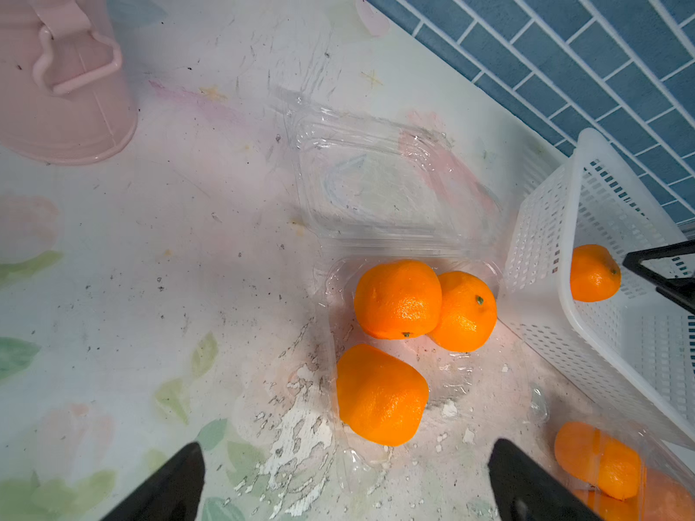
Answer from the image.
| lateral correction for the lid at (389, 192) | right 4.9 centimeters |
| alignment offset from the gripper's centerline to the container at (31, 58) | left 15.3 centimeters, then up 11.3 centimeters |
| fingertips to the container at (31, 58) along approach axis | 10.9 centimeters |
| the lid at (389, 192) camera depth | 33.5 centimeters |
